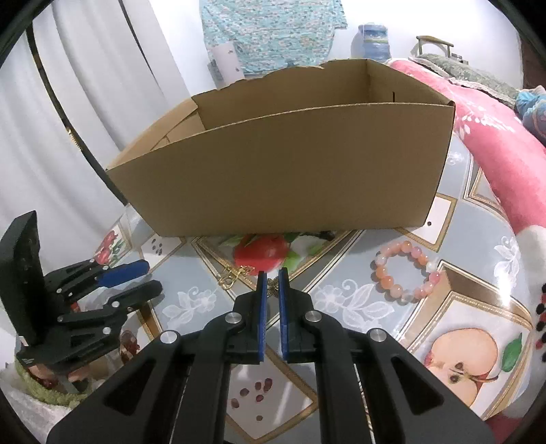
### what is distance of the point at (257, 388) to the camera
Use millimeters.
Around 113 millimeters

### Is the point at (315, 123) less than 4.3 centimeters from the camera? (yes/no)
No

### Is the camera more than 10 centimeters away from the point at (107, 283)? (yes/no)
Yes

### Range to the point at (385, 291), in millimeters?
Around 133 millimeters

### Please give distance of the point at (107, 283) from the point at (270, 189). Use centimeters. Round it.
Around 18 centimeters

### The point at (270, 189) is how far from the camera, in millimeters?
Around 148 millimeters

